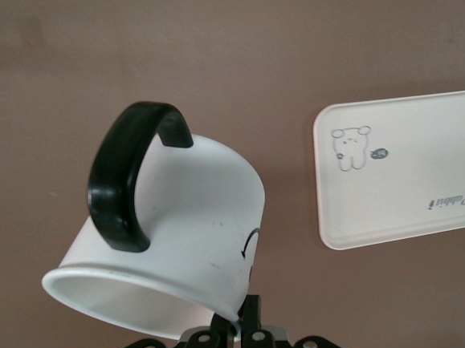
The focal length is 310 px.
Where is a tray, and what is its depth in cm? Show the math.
Location: (409, 168)
Edge pixels: (404, 97), (419, 235)
Size in pixels = sqrt((419 - 404)^2 + (235 - 97)^2) = 139 px
Physical size ≈ 22.2 cm
Depth = focal length * physical size / size in pixels = 310 * 22.2 / 139 = 49.5 cm
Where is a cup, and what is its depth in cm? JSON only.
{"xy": [177, 232], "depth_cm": 13.8}
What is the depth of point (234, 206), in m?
0.159
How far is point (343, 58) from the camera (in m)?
0.424
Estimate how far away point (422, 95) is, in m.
0.454
